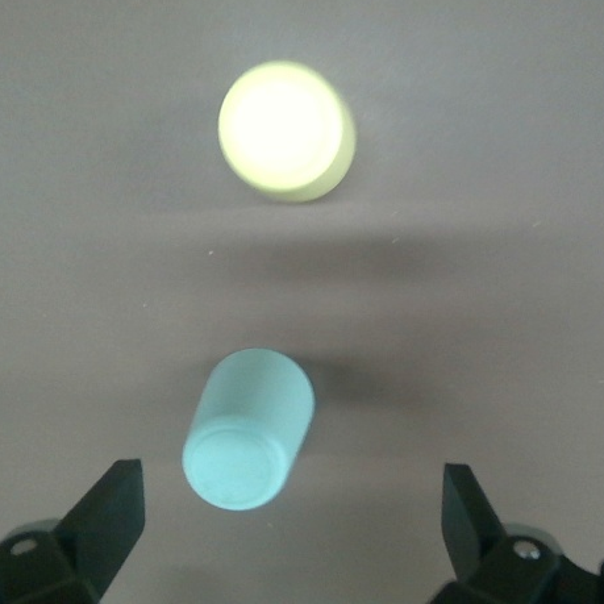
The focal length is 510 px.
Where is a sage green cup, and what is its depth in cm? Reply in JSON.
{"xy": [248, 427], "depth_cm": 26.3}
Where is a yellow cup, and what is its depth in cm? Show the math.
Position in the image: (284, 130)
Edge pixels: (240, 178), (331, 87)
Span in the image = sqrt((331 - 240)^2 + (178 - 87)^2) = 129 px
Real span ≈ 5.9 cm
Depth = focal length * real span / span in the image = 510 * 5.9 / 129 = 23.3 cm
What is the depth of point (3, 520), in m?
0.376
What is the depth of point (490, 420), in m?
0.349
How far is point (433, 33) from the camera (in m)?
0.296
